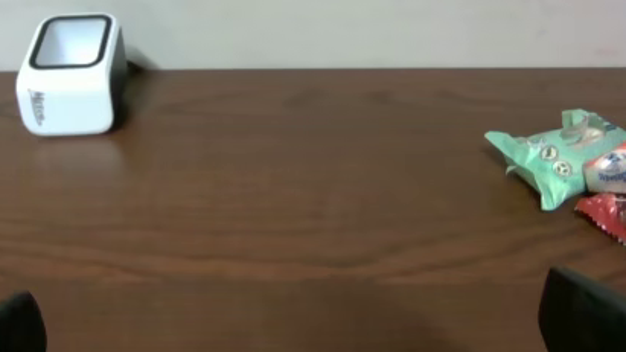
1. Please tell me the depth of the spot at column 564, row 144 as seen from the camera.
40.4 centimetres or so.
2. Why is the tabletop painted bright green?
The tabletop is not bright green; it is dark brown with a wood-grain appearance.
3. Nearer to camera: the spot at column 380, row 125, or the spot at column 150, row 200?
The spot at column 150, row 200 is in front.
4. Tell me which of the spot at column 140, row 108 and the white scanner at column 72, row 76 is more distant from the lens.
Farther: the spot at column 140, row 108
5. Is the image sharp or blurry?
Blurry
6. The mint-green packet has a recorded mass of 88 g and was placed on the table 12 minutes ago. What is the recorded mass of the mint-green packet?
88 g
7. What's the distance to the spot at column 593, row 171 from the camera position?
Looks like 38.2 centimetres.
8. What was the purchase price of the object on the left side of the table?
The photo cannot show that.
